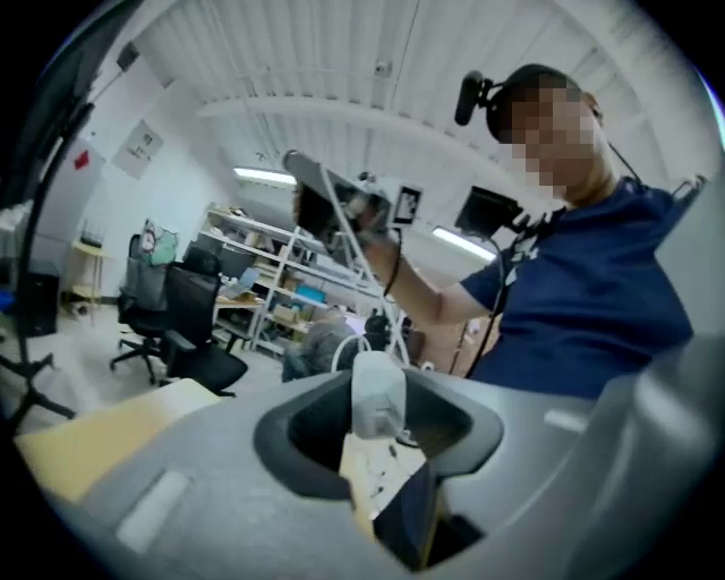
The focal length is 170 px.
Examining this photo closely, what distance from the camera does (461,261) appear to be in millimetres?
3181

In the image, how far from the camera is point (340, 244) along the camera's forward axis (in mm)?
218

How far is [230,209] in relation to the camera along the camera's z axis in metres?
2.303

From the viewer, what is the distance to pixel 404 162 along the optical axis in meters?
1.762

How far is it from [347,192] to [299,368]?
150.9 cm

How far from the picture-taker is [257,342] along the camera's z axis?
2.125 m

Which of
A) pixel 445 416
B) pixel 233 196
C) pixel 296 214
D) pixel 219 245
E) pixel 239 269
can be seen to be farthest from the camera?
pixel 233 196

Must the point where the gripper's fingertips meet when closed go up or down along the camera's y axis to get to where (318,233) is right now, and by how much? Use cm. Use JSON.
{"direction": "up", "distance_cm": 12.7}

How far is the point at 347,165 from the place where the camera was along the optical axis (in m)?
2.080

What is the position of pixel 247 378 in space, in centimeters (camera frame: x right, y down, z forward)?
(-134.1, 99.1, 148.4)

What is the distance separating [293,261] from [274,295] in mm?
655

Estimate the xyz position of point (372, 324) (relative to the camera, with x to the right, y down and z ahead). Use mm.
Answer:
(6, 276, 1254)

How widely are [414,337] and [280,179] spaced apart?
4997 millimetres

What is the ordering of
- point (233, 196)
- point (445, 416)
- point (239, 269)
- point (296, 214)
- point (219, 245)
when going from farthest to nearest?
point (233, 196) > point (219, 245) > point (239, 269) > point (296, 214) > point (445, 416)

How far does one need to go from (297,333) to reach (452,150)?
10.663ft

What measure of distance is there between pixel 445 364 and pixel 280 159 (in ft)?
16.453

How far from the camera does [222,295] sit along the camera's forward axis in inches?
59.76

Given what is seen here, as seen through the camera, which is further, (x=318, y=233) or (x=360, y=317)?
(x=360, y=317)

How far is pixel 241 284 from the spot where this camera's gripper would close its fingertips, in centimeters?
229.1

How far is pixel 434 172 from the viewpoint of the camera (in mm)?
1763

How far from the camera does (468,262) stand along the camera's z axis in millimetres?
3189

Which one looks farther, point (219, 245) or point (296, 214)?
point (219, 245)

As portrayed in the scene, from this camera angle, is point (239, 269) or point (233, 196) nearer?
point (239, 269)

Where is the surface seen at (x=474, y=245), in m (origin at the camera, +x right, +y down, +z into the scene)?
(1.463, -0.606, 2.190)

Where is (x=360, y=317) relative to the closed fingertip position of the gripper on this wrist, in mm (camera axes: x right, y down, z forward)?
(-156, 372, 2266)

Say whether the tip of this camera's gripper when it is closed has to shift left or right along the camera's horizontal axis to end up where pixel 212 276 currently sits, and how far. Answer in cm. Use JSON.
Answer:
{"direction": "left", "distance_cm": 125.7}

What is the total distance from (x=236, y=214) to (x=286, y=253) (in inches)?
53.35
